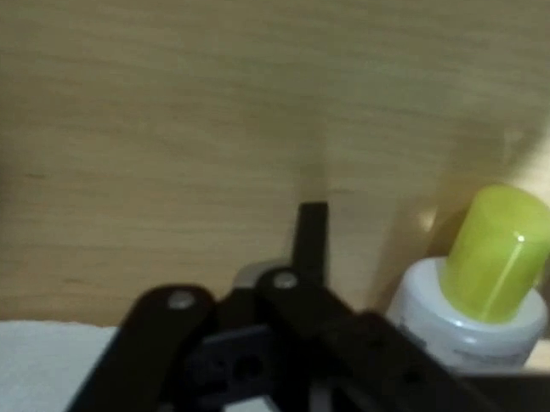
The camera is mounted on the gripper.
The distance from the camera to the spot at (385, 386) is 0.08 m.
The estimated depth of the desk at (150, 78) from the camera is 0.15 m.
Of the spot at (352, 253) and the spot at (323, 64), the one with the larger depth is the spot at (352, 253).
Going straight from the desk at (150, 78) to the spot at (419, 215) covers 0.08 m.
